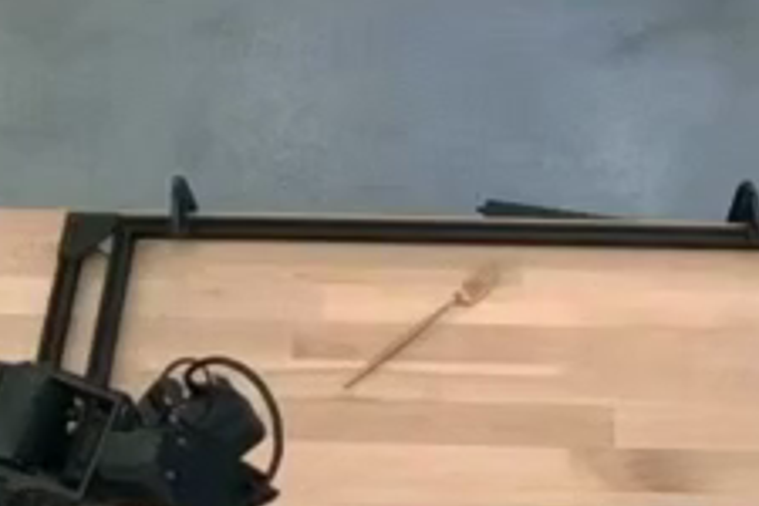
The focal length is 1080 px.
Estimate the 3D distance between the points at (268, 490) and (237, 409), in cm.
11.5
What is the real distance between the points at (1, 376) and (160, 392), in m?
0.17
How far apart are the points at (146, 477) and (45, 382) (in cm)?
8.9
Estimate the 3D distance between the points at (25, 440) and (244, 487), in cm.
19.3
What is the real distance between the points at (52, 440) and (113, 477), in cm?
4.4
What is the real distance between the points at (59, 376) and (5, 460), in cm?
6.7
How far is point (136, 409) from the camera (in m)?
0.86
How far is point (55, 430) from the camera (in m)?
0.69
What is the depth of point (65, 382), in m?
0.70
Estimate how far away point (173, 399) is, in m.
0.84
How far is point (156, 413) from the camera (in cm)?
84.5
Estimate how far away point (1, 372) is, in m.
0.68
